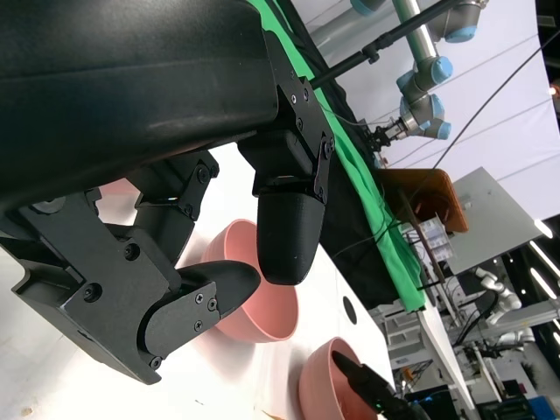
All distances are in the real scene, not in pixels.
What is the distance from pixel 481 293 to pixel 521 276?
122.3 centimetres

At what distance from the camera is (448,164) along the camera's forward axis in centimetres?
219.9

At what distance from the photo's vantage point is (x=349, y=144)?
38.33 inches

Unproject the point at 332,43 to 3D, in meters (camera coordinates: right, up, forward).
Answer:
(0.308, 1.089, 2.250)

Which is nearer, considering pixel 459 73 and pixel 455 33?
pixel 455 33

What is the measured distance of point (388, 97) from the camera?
205.3cm

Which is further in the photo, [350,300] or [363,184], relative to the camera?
[363,184]

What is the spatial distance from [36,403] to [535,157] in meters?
2.638

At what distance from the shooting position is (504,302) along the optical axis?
2.612 m

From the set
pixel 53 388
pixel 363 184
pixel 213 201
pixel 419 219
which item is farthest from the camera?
pixel 419 219

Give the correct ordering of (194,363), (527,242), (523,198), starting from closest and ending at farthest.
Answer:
1. (194,363)
2. (527,242)
3. (523,198)

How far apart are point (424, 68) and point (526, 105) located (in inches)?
49.27

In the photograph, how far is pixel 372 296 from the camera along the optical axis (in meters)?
1.115

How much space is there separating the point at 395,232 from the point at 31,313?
0.999 meters

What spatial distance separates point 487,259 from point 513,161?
112.7cm

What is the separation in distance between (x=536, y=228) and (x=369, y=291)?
2.561ft

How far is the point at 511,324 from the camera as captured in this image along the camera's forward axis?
2.662 m

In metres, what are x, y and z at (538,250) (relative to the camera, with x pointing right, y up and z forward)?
(2.620, -0.419, 3.544)

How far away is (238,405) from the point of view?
0.298 meters

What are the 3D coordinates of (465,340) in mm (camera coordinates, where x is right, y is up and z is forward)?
(1525, -1107, 2909)

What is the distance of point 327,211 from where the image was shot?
3.107ft

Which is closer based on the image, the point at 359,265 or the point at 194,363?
the point at 194,363

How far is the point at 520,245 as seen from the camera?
53.03 inches
